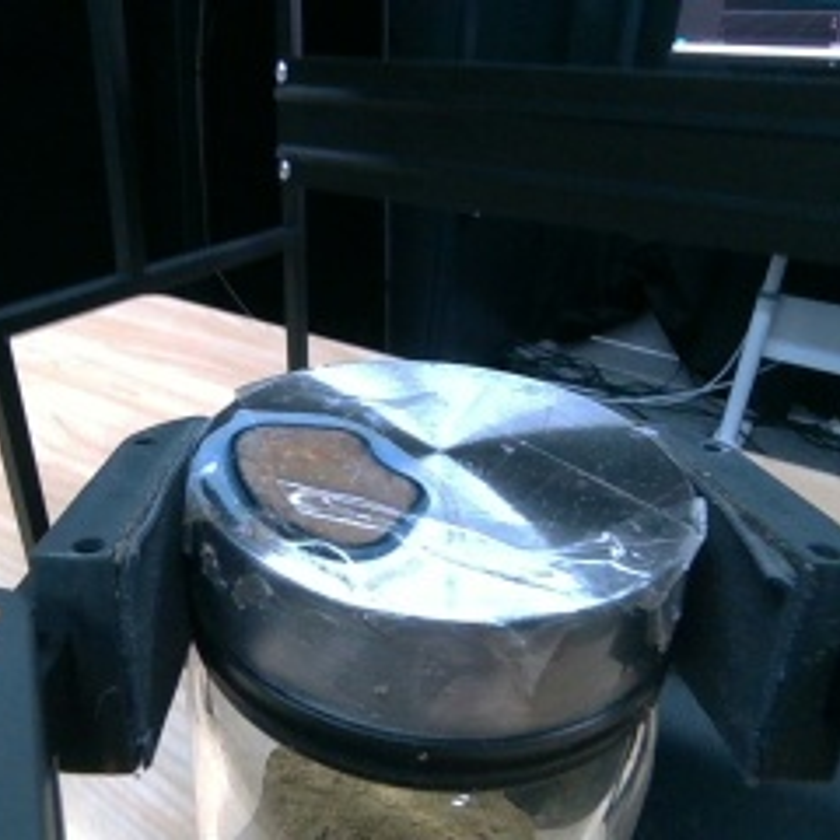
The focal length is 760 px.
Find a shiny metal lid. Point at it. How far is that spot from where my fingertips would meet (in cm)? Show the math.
Where the fingertips would meet: pixel (412, 464), depth ~ 11.2 cm
Shiny metal lid: pixel (449, 523), depth ~ 7.8 cm
Forward = object depth - fingertip depth = 7.8 - 11.2 = -3.4 cm
Right of the fingertips ~ 0.1 cm
Down from the fingertips ~ 0.4 cm
Distance = sqrt(forward**2 + right**2 + down**2) = sqrt((-3.4)**2 + 0.1**2 + 0.4**2) = 3.4 cm
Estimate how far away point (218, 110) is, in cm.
142.3
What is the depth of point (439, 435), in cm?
9.4
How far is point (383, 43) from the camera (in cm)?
129.1
